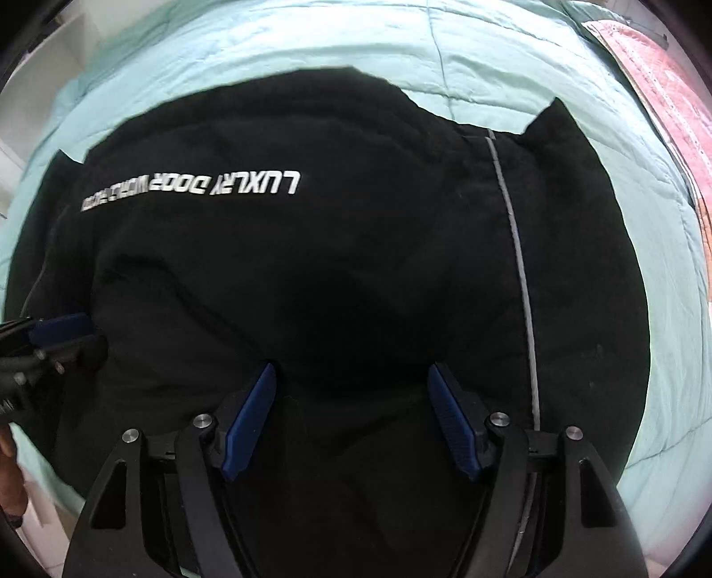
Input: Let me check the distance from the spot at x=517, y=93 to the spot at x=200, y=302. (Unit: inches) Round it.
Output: 14 inches
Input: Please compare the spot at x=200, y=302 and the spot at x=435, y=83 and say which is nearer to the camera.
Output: The spot at x=200, y=302
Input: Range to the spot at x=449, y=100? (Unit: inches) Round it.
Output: 8 inches
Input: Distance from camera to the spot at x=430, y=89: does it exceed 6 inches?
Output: Yes
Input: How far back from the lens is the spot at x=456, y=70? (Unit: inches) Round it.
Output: 8 inches
